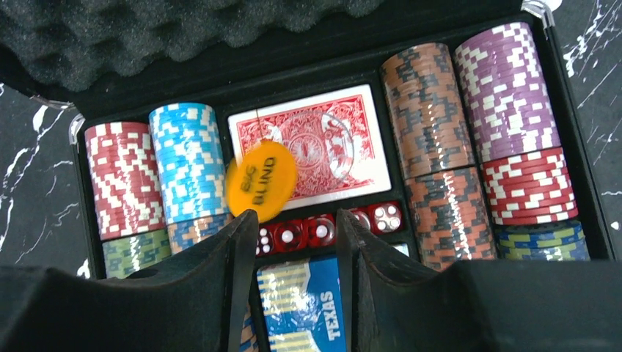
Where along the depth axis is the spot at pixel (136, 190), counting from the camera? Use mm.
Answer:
188 mm
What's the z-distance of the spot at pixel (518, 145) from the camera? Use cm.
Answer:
16.0 cm
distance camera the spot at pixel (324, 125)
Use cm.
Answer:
19.1 cm
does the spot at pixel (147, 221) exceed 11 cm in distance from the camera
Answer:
Yes
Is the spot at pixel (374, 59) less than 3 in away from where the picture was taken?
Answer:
No
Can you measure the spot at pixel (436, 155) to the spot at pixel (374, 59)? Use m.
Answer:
0.065 m
